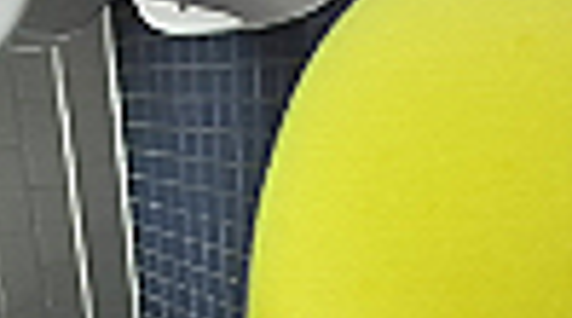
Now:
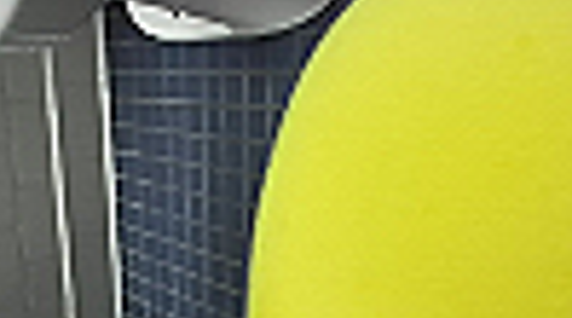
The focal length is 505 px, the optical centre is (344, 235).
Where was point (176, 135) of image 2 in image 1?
[187, 132]
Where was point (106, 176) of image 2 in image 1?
[118, 176]
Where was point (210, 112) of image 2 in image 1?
[222, 107]
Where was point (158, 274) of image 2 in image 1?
[178, 274]
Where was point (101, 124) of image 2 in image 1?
[112, 124]
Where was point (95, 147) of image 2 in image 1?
[107, 147]
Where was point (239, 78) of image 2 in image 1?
[251, 71]
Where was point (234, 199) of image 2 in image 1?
[249, 194]
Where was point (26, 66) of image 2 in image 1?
[35, 66]
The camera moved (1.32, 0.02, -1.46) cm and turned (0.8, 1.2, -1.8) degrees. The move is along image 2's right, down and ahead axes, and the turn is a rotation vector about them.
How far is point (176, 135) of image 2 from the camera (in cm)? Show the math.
Same point in image 1: (187, 132)
Lens distortion: small
Corrected for the turn = (187, 132) rotated by (-0.8, -1.2, 1.8) degrees = (179, 134)
Parallax in x = 179 - 176 = 3 px, too small to triangulate
Estimated depth ≈ 91.3 cm
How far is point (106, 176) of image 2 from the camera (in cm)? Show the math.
Same point in image 1: (118, 176)
Lens distortion: small
Corrected for the turn = (118, 176) rotated by (-0.8, -1.2, 1.8) degrees = (107, 175)
Parallax in x = 107 - 106 = 1 px, too small to triangulate
Estimated depth ≈ 107.3 cm
